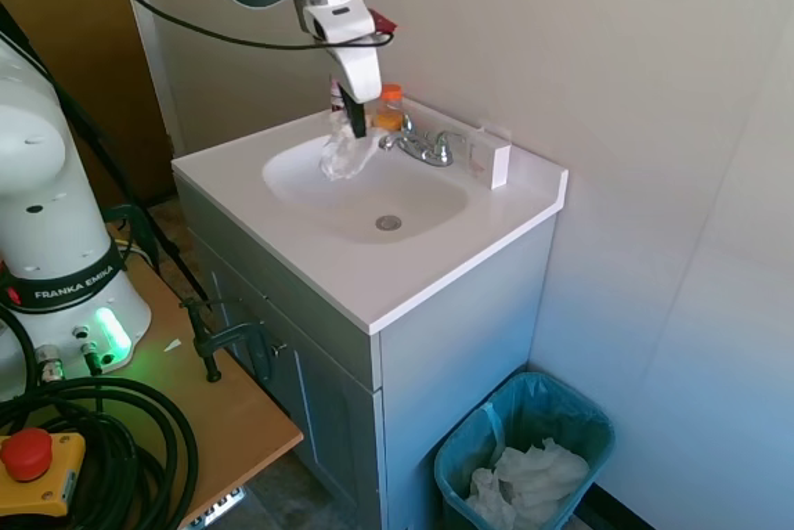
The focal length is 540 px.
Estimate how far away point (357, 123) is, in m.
0.82
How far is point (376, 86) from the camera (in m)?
0.70
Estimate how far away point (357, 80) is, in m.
0.69
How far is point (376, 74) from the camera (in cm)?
69.5
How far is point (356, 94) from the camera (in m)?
0.70
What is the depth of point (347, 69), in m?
0.68
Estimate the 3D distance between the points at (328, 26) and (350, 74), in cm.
6.0
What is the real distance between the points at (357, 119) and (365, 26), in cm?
17.1
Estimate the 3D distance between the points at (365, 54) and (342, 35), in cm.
3.7
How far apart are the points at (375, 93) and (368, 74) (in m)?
0.03
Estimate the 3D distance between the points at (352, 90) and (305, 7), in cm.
11.8
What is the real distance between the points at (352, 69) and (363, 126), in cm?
15.4
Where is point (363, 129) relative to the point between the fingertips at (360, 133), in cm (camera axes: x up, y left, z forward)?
0.5, -0.6, -1.1
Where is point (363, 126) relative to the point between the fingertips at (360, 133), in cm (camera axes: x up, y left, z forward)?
0.8, -0.6, -1.4
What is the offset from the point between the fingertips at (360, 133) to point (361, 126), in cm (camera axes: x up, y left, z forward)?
0.8, -0.4, -1.6
